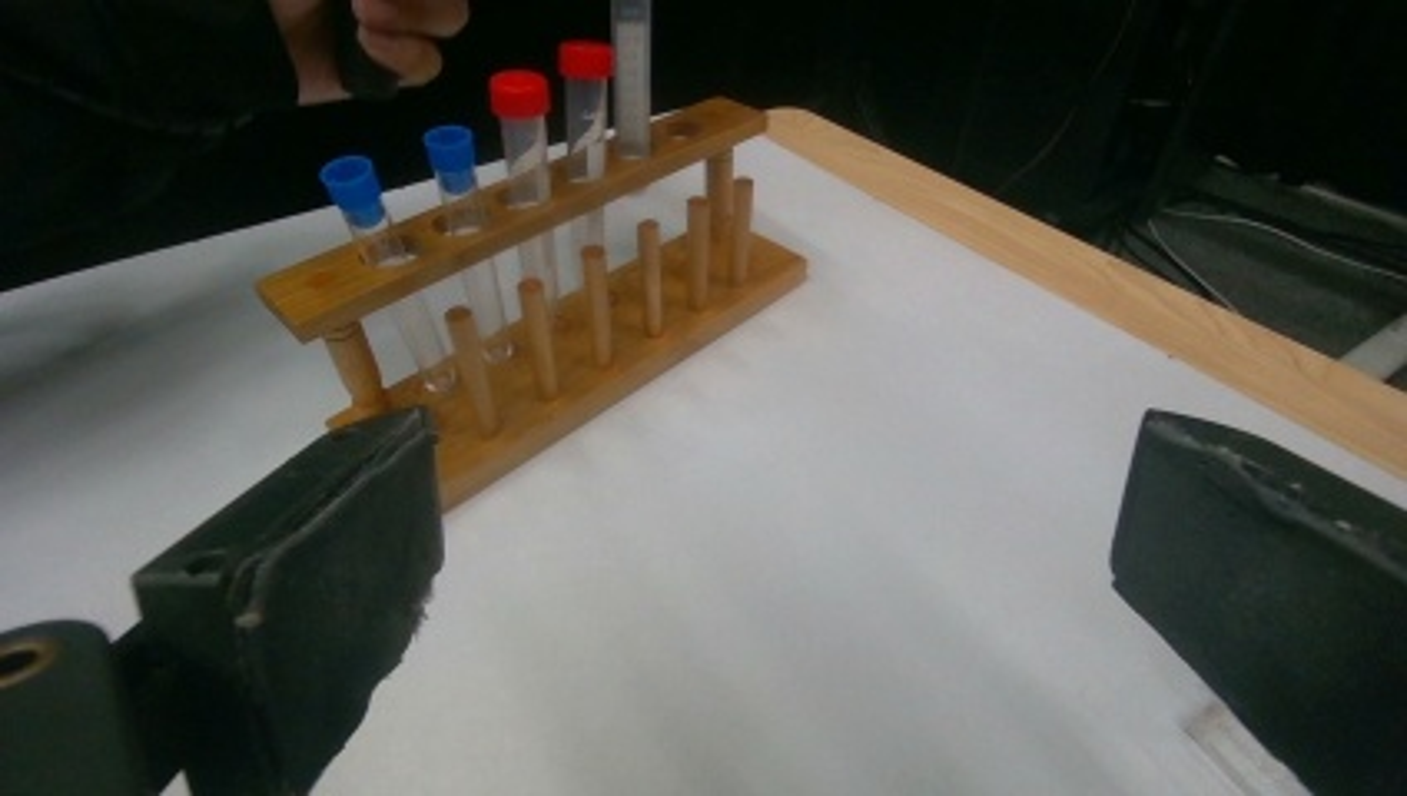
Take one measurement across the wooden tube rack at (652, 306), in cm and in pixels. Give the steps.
Actual span: about 19.3 cm
Opposite edges: (350, 394), (753, 231)
Span in pixels = sqrt((753 - 350)^2 + (394 - 231)^2) = 435 px
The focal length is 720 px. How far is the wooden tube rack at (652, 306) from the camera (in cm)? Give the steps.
Distance from the camera = focal length * actual span / span in pixels = 720 * 19.3 / 435 = 31.9 cm
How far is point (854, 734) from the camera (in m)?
0.22
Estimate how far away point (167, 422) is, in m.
0.32
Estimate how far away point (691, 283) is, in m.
0.35
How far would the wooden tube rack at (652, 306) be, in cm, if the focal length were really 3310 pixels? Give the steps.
Distance from the camera = focal length * actual span / span in pixels = 3310 * 19.3 / 435 = 146.9 cm
